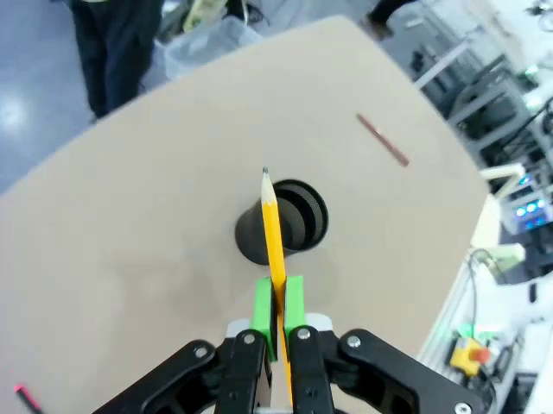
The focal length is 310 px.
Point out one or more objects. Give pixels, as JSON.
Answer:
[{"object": "yellow pencil", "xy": [273, 228]}]

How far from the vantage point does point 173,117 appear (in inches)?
16.56

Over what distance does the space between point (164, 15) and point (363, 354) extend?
1.675m

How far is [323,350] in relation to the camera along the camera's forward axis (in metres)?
0.105

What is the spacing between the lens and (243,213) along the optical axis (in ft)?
1.373

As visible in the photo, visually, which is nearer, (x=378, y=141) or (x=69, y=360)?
(x=69, y=360)

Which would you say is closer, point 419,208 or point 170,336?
point 170,336

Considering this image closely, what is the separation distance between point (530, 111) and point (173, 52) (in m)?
2.231

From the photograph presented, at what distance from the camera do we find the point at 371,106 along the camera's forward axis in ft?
1.943

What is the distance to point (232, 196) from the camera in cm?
42.1

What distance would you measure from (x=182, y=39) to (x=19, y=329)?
1.540m

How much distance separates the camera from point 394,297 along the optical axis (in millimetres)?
474

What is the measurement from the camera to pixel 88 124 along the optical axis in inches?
49.85

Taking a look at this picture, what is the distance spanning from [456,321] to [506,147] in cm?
204.9

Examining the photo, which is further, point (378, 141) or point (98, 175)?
point (378, 141)

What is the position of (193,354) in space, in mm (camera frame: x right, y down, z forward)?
(-30, 49, 99)

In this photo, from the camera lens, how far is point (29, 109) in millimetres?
1159

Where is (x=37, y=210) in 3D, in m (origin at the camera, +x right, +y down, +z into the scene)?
(-0.303, -0.003, 0.311)
